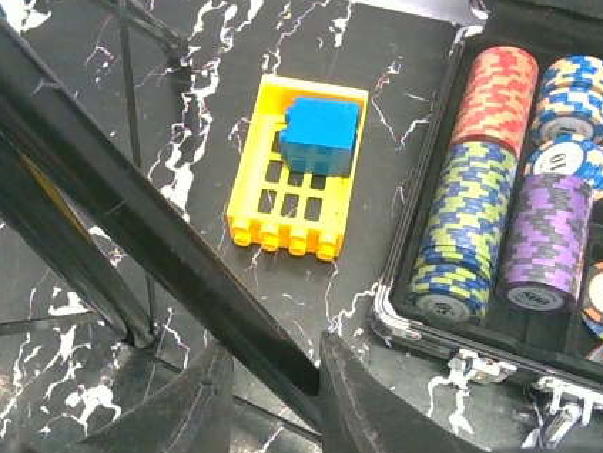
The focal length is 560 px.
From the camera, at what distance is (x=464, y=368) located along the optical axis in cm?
28.3

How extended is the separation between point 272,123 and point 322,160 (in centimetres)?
4.4

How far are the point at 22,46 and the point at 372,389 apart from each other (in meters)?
0.084

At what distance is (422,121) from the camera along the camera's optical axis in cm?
37.5

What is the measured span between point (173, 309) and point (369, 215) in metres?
0.129

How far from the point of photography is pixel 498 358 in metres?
0.266

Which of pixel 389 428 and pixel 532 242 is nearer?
pixel 389 428

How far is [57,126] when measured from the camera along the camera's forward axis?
9.4cm

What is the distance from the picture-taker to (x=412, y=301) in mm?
282

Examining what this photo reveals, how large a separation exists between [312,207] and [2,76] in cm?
26.0

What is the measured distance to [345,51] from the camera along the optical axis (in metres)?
0.400

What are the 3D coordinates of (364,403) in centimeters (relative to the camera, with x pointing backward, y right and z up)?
(-9.3, 1.1, -3.0)

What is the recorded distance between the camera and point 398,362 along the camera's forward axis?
0.302 metres

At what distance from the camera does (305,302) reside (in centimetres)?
31.6

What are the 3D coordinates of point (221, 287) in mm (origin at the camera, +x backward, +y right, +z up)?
(-120, -17, -13)

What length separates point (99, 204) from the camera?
0.102 m

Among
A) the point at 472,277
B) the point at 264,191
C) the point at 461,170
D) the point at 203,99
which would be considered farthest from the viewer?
the point at 203,99

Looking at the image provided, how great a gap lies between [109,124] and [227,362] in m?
0.286

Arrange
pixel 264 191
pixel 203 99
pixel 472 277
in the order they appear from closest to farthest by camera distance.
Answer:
pixel 472 277 < pixel 264 191 < pixel 203 99

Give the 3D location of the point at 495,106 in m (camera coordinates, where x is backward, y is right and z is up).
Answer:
(-0.324, 0.109, 0.067)

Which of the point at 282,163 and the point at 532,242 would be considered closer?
the point at 532,242

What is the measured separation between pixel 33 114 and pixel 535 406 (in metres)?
0.286

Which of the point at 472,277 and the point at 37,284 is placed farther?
the point at 37,284
